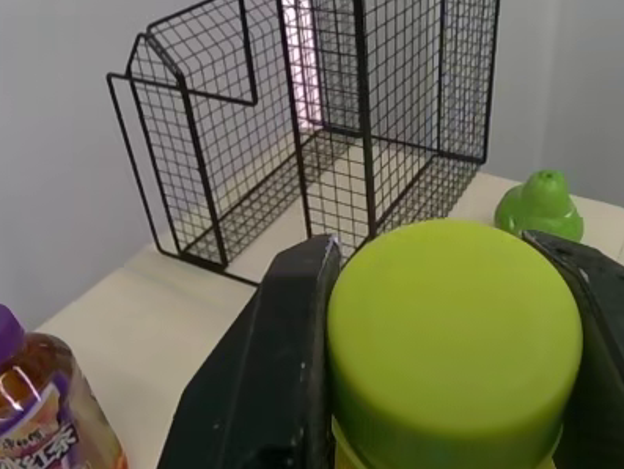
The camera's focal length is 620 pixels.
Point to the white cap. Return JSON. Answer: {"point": null}
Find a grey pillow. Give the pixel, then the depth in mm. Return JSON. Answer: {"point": null, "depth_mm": null}
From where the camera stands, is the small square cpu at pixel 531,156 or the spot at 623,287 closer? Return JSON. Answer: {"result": null}
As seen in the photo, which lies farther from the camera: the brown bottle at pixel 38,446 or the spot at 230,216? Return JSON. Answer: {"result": "spot at 230,216"}
